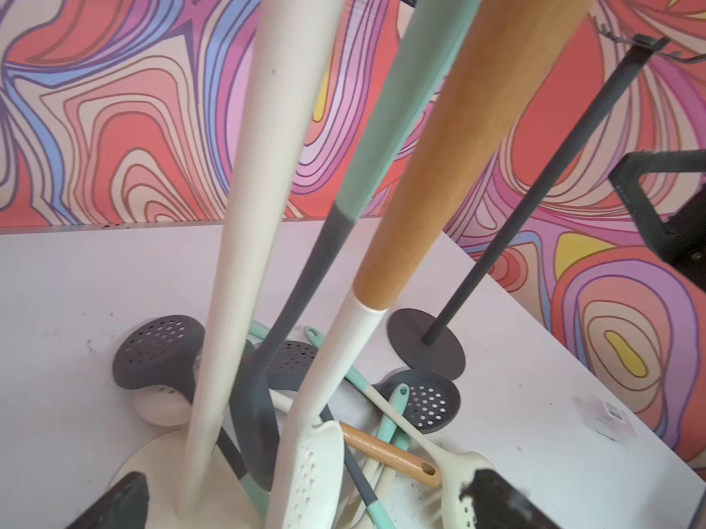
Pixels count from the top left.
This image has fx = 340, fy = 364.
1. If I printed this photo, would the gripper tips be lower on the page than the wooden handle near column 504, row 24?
Yes.
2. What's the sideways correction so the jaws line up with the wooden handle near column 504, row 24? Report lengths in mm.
36 mm right.
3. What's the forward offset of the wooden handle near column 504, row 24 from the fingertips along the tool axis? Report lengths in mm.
14 mm.
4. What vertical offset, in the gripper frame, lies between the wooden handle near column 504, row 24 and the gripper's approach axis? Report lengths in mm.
102 mm up.
